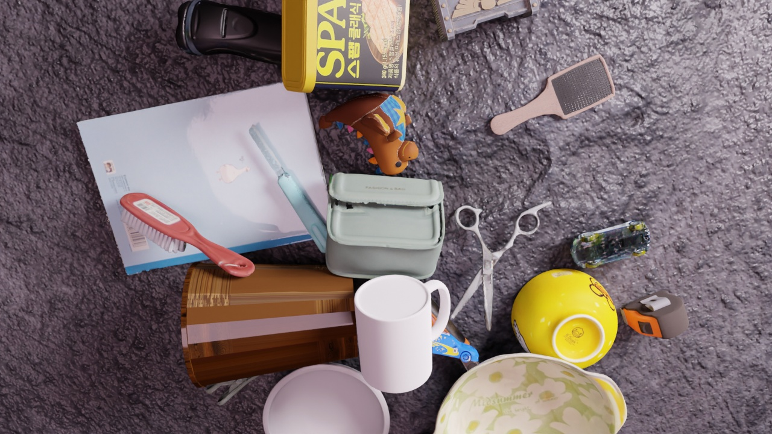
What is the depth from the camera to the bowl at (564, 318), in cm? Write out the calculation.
Edge pixels: (511, 318), (618, 318)
Real size across the line of sight ≈ 12.1 cm
Size in the image = 618 - 511 = 107 px
Focal length ≈ 550 px
Depth = focal length * real size / size in the image = 550 * 12.1 / 107 = 62.2 cm
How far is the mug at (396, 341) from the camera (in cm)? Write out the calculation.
Edge pixels: (400, 274), (400, 393)
Real size across the line of sight ≈ 12.0 cm
Size in the image = 393 - 274 = 119 px
Depth = focal length * real size / size in the image = 550 * 12.0 / 119 = 55.5 cm
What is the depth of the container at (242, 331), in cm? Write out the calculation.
Edge pixels: (181, 325), (355, 326)
Real size across the line of sight ≈ 18.9 cm
Size in the image = sqrt((355 - 181)^2 + (326 - 325)^2) = 174 px
Depth = focal length * real size / size in the image = 550 * 18.9 / 174 = 59.7 cm
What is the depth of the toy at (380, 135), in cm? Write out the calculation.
Edge pixels: (342, 104), (416, 158)
Real size across the line of sight ≈ 9.9 cm
Size in the image = sqrt((416 - 342)^2 + (158 - 104)^2) = 92 px
Depth = focal length * real size / size in the image = 550 * 9.9 / 92 = 59.2 cm
